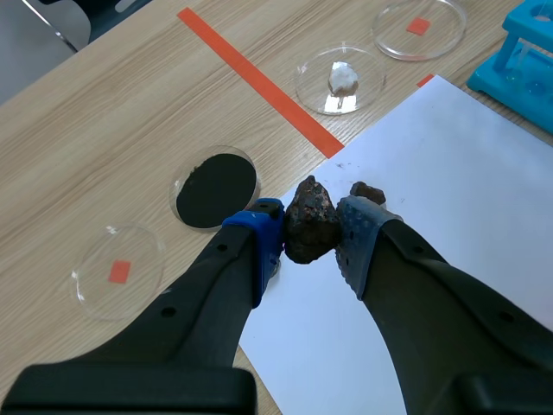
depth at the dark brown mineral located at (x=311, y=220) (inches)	4.5
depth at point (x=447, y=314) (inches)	3.0
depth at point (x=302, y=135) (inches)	13.1
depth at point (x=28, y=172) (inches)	15.5
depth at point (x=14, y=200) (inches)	14.9
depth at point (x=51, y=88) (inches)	17.7
